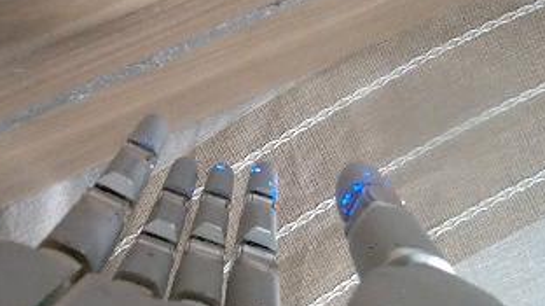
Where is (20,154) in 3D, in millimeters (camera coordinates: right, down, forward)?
(-232, 1, 338)

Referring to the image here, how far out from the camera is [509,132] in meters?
0.597

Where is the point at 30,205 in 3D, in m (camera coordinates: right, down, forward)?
(-0.328, 0.065, 0.493)

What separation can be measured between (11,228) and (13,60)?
15.06 inches

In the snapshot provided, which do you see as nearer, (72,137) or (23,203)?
(72,137)

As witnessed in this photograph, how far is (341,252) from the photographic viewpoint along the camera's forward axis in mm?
548

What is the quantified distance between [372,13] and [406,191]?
0.240 m

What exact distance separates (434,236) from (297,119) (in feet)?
0.797

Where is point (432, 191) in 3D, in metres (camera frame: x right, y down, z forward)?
(0.220, 0.053, 0.574)

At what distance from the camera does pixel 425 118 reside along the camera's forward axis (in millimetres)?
587

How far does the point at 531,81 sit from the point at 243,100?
0.408 metres

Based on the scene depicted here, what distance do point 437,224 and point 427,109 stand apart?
15.0 cm

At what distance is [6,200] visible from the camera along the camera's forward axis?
45.7 centimetres

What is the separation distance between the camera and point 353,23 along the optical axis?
0.444 meters

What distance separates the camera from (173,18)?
247mm

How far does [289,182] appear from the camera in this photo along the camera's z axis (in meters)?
0.553

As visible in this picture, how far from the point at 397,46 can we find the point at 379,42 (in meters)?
0.025

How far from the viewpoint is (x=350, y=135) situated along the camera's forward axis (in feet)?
1.877

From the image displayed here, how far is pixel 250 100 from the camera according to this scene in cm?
55.6

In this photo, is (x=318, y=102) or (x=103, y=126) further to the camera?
(x=318, y=102)

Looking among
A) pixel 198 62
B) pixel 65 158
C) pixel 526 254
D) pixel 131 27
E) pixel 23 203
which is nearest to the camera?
pixel 131 27

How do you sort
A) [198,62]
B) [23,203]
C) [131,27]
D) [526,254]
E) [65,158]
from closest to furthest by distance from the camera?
[131,27], [198,62], [65,158], [23,203], [526,254]

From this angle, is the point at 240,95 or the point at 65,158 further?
the point at 240,95
